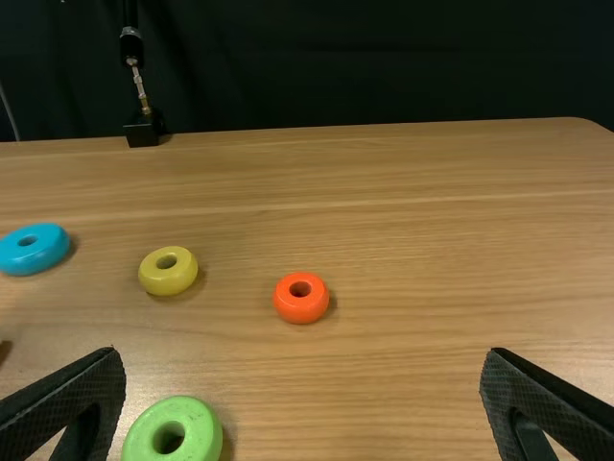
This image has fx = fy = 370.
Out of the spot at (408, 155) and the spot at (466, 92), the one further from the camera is the spot at (466, 92).
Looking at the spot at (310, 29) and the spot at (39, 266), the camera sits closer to the spot at (39, 266).
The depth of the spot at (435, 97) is 25.2 inches.
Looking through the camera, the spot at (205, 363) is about 10.3 inches away.
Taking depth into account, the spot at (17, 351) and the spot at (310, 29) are 22.4 inches apart.
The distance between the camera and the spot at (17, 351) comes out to 10.8 inches.
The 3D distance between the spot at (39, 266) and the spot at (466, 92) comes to 26.0 inches.
